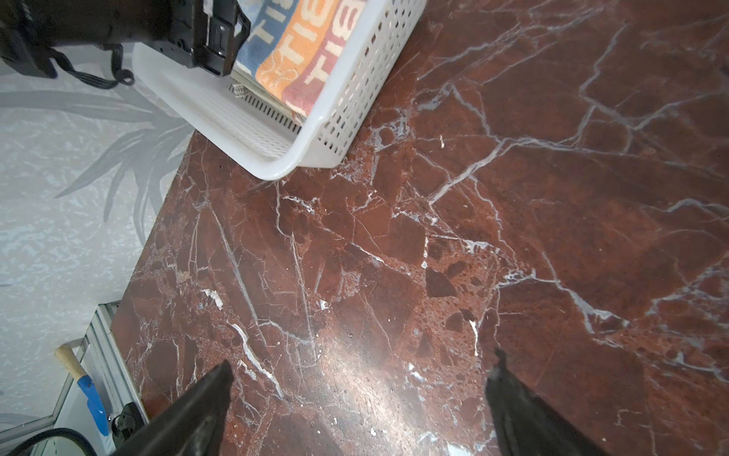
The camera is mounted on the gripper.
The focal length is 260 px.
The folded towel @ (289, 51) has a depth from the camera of 298 millimeters.
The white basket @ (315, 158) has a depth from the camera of 238 millimeters.
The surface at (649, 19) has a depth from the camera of 189 millimeters.
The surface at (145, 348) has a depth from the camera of 439 millimeters.
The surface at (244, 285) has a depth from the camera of 348 millimeters.
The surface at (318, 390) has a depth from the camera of 279 millimeters.
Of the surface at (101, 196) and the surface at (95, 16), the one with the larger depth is the surface at (101, 196).
